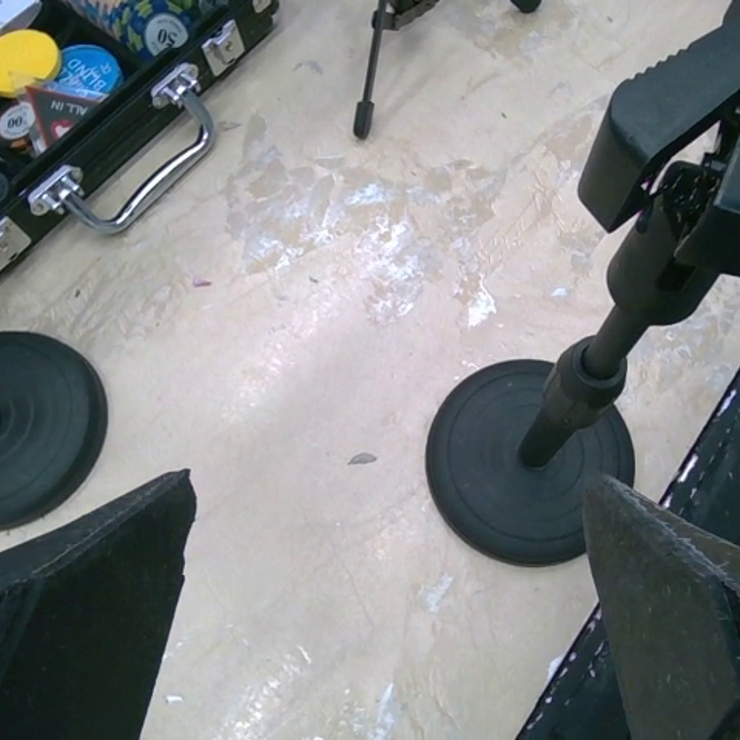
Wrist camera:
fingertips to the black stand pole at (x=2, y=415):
11 in
